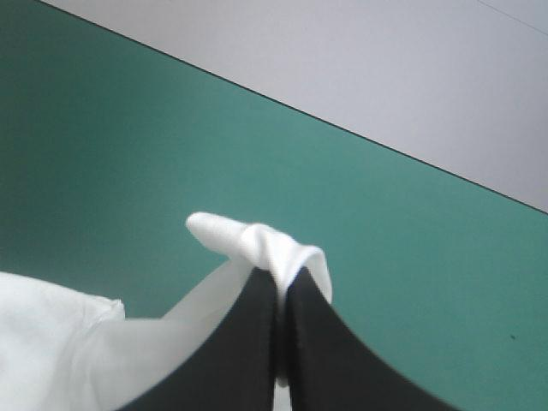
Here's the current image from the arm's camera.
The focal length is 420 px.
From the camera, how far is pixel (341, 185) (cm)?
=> ~33.2 centimetres
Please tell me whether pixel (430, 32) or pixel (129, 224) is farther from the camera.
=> pixel (430, 32)
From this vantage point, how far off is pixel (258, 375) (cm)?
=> ~6.9 centimetres
